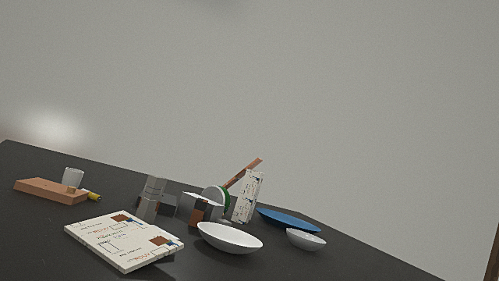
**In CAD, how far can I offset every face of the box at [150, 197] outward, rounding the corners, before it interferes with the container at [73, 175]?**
roughly 8.8 in

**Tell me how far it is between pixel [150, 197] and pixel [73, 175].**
roughly 9.8 in

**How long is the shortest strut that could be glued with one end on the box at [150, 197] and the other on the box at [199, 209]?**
roughly 4.8 in

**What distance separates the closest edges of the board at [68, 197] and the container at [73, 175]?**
roughly 2.0 in

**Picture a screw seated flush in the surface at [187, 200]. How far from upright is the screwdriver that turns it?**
roughly 90 deg

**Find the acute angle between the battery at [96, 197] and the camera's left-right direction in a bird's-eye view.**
roughly 20 deg

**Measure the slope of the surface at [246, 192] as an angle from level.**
roughly 90 deg

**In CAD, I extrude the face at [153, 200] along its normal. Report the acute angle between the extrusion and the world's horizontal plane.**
roughly 1 deg

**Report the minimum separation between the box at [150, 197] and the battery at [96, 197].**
roughly 5.1 in

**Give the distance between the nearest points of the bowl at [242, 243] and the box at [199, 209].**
roughly 1.4 in

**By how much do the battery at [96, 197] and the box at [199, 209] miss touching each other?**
roughly 7.4 in

